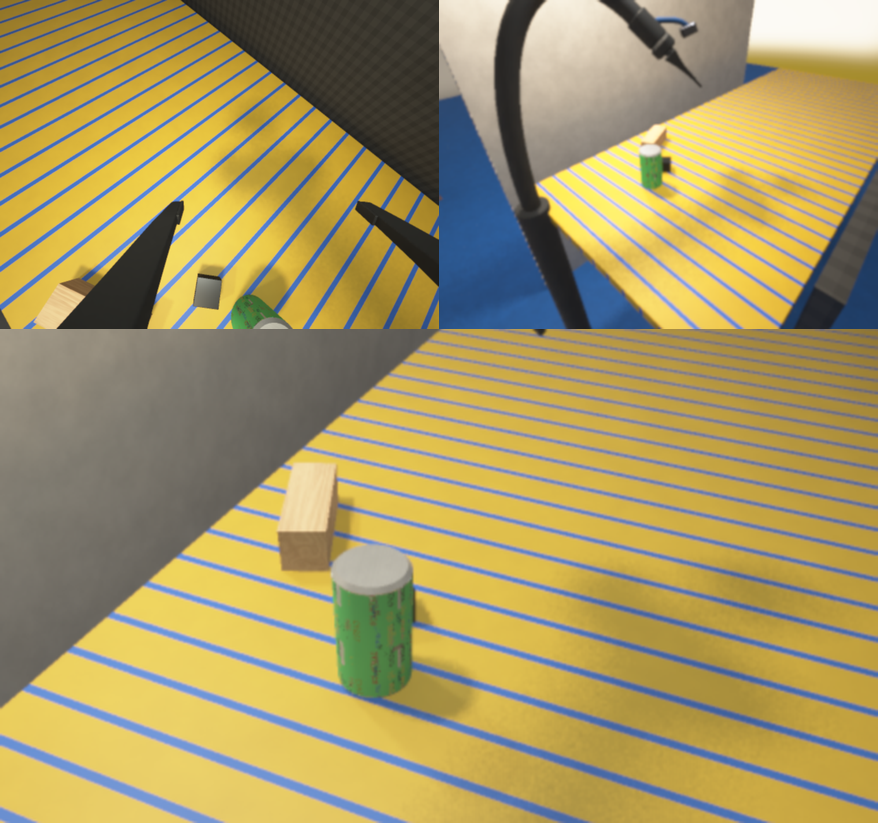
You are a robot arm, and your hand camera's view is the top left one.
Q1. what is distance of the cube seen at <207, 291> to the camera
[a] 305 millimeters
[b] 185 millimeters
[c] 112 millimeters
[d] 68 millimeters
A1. [a] 305 millimeters

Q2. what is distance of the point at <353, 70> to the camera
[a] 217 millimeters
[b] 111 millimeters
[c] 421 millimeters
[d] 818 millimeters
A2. [c] 421 millimeters

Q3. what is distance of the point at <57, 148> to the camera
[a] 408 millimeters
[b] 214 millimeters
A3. [a] 408 millimeters

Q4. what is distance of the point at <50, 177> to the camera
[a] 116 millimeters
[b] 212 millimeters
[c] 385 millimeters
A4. [c] 385 millimeters

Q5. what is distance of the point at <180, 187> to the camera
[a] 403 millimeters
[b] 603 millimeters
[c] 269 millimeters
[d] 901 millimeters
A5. [a] 403 millimeters

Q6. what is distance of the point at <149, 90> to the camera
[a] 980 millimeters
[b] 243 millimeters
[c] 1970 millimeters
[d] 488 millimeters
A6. [d] 488 millimeters

